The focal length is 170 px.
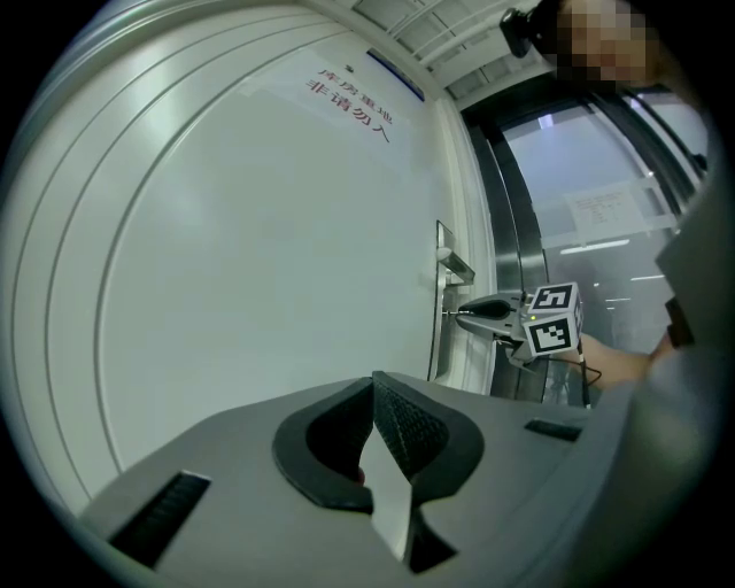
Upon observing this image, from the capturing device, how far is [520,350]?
201mm

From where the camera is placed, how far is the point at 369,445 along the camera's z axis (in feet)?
0.640

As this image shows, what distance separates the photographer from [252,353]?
133mm

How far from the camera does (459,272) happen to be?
26.5 centimetres

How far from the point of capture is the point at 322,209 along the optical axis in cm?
18.7

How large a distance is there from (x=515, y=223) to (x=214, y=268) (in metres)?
0.984

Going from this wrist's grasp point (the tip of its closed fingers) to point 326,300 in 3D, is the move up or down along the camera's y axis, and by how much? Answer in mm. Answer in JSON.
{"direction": "up", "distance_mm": 44}

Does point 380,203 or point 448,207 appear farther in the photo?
point 448,207

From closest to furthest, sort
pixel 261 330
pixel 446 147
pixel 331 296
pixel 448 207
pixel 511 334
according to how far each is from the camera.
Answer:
pixel 261 330 → pixel 331 296 → pixel 511 334 → pixel 448 207 → pixel 446 147

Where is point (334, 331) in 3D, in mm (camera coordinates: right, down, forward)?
(-40, 44, 187)

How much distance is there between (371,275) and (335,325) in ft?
0.266

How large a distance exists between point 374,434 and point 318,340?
0.533 ft

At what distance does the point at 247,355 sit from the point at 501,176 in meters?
1.162

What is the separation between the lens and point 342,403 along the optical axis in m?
0.075

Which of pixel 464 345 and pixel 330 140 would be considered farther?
pixel 464 345

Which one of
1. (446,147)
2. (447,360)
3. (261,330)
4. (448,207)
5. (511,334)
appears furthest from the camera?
(446,147)

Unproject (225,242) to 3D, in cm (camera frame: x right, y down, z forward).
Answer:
(-12.9, -4.4, 12.5)

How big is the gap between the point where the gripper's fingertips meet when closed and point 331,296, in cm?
10.5

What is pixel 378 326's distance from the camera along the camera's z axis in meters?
0.227

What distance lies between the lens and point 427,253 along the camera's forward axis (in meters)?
0.316

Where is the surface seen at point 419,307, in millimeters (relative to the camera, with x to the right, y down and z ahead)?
(84, 26, 286)

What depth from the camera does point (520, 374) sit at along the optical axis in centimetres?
49.9

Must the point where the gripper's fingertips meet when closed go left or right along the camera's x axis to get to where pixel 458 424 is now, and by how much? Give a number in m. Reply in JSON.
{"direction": "right", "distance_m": 0.026}

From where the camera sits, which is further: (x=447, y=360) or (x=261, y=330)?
(x=447, y=360)

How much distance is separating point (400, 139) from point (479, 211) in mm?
303

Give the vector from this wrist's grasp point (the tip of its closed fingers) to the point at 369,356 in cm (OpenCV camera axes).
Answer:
(-0.9, 2.9, 10.3)

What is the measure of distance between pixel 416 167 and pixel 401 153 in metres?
0.048
